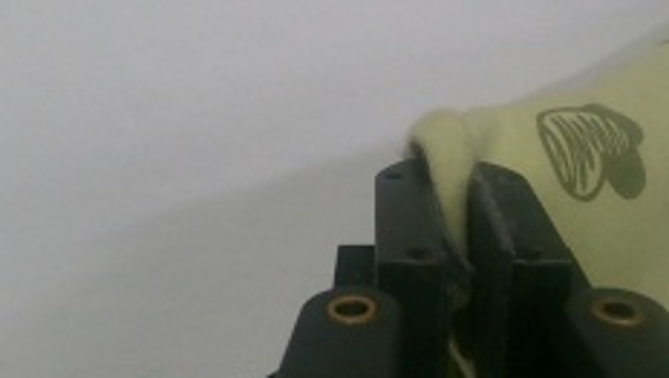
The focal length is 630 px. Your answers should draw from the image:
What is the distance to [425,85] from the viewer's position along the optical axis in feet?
0.717

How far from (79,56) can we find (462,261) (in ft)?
0.511

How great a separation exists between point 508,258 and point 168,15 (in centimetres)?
17.6

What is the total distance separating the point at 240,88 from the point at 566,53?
12.9 centimetres

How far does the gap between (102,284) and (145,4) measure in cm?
11.0

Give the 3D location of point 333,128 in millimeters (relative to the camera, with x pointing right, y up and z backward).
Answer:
(0, 19, -200)

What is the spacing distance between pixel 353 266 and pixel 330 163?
99mm

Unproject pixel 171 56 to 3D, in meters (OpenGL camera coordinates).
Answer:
(-0.053, 0.043, -0.209)

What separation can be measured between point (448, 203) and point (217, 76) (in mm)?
124

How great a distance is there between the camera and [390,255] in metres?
0.082

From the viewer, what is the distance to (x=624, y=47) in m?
0.252

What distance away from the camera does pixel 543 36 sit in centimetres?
24.8

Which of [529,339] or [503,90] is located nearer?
[529,339]

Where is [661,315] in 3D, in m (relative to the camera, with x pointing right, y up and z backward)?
(0.039, -0.015, -0.071)

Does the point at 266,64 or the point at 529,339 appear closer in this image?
the point at 529,339

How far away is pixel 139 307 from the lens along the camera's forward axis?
6.07 inches

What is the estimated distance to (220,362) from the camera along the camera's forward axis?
14.8cm

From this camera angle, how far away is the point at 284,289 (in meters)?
0.162

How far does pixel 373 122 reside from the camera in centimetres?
20.3

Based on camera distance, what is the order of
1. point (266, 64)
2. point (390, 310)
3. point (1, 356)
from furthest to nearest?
point (266, 64) > point (1, 356) > point (390, 310)

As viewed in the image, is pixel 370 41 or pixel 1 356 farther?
pixel 370 41

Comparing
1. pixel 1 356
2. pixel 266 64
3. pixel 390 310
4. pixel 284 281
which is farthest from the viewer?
pixel 266 64

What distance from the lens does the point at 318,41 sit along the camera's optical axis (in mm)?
224
